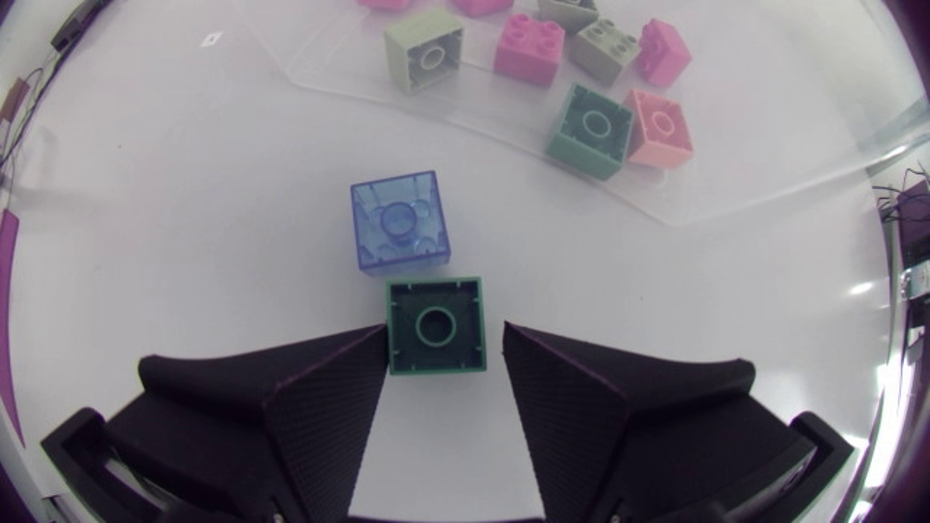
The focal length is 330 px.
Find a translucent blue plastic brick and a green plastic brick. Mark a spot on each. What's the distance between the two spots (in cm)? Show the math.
Translucent blue plastic brick: pixel (401, 234), depth ~ 11.2 cm
Green plastic brick: pixel (433, 307), depth ~ 12.3 cm
Difference in the image plane ~ 2.9 cm
Depth difference = 12.3 - 11.2 = 1.1 cm
Straight-line distance = sqrt(difference in the image plane**2 + depth difference**2) = sqrt(2.9**2 + 1.1**2) = 3.1 cm
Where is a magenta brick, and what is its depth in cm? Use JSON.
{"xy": [531, 42], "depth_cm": 13.7}
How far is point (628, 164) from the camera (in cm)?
14.6
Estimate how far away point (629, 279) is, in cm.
13.3
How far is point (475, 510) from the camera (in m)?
0.107
